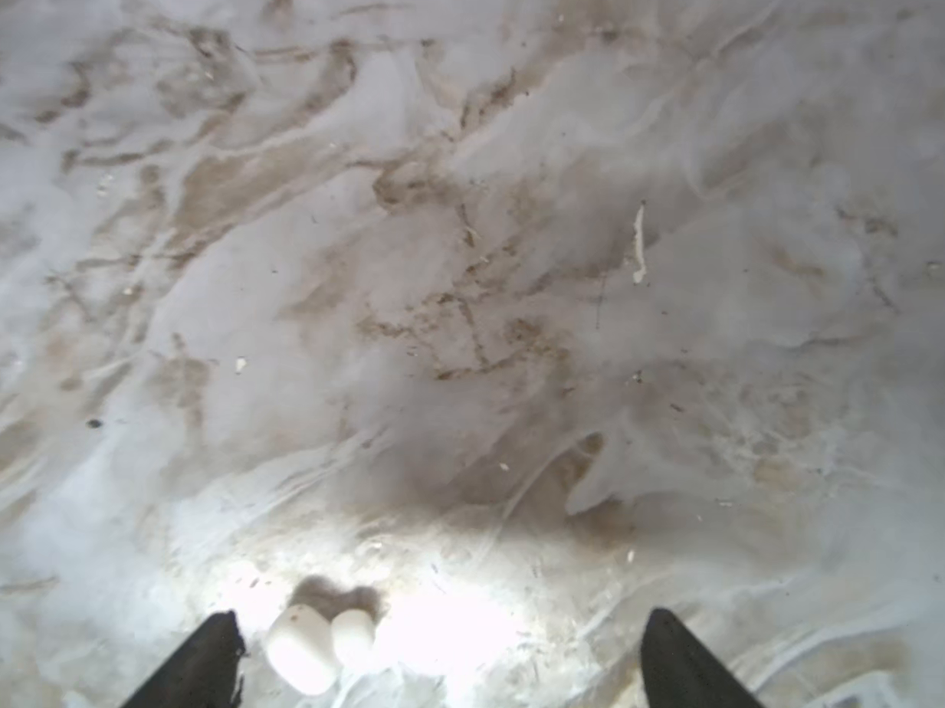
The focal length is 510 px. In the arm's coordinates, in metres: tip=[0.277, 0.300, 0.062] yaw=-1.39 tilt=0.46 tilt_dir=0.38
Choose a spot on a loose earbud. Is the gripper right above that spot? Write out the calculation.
Loose earbud: at (306, 651)
Spot straight below the gripper: (454, 541)
Offset right in the image ~ -0.041 m
Offset up in the image ~ -0.027 m
Image right, in the arm's axes = (cos(yaw), sin(yaw)) = (cos(-1.39), sin(-1.39)) = (0.180, -0.984)
Image up, in the arm's axes = (-sin(yaw), cos(yaw)) = (0.984, 0.180)
Move = offset right * image right + offset up * image up = -0.041 * (0.180, -0.984) + (-0.027) * (0.984, 0.180) = (-0.034, 0.035) m
Goal = tip + move = (0.277, 0.300) + (-0.034, 0.035) = (0.243, 0.335) m
Length of the move = sqrt((-0.034)**2 + 0.035**2) = 0.049 m
Lined up (within 0.02 m)? 0.049 >= 0.02, so no
